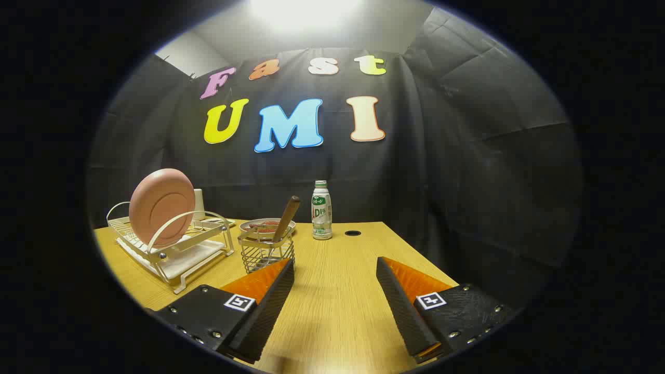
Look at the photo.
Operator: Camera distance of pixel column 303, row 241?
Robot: 0.464 m.
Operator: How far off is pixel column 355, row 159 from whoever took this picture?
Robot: 0.743 m.
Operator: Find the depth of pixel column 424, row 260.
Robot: 0.299 m.
